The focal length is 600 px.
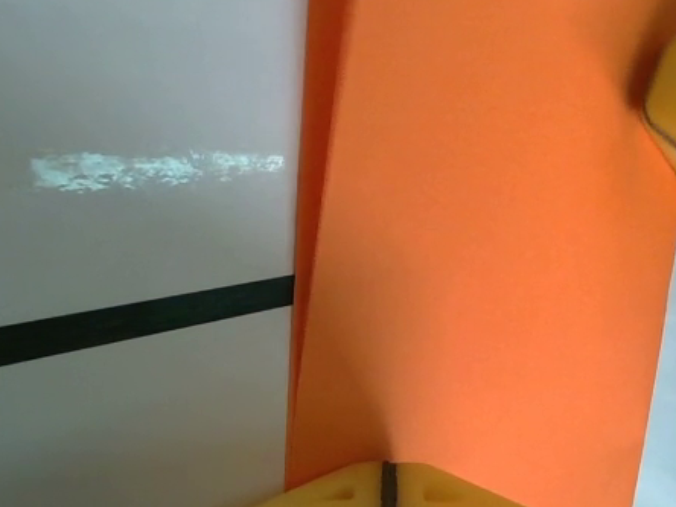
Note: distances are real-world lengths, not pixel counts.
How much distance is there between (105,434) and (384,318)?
40mm

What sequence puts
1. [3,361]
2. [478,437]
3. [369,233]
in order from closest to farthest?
[3,361] < [369,233] < [478,437]

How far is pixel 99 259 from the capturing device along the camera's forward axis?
0.065m

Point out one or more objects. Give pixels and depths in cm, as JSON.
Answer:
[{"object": "table", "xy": [93, 87], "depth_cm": 6.2}]

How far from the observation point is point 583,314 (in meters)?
0.117

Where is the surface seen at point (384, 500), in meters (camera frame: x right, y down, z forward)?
(0.006, 0.032, 0.076)

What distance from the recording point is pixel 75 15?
6.0 cm

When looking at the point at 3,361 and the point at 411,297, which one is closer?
the point at 3,361

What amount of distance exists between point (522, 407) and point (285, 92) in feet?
0.242

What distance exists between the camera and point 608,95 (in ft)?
0.347

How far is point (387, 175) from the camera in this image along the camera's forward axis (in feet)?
0.276

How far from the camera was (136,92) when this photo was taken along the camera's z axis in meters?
0.064

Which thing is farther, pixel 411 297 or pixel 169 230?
pixel 411 297

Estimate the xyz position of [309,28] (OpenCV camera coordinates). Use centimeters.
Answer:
(-0.3, -2.7, 7.4)

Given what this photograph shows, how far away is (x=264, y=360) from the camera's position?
0.258 ft

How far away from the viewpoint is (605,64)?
0.338 ft

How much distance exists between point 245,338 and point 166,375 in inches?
0.41
